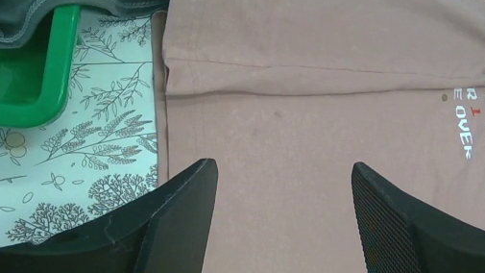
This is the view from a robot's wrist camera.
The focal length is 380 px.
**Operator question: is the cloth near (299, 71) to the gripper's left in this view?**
no

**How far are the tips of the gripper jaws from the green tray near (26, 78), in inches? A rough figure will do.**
8 in

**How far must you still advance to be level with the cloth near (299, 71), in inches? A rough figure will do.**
6 in

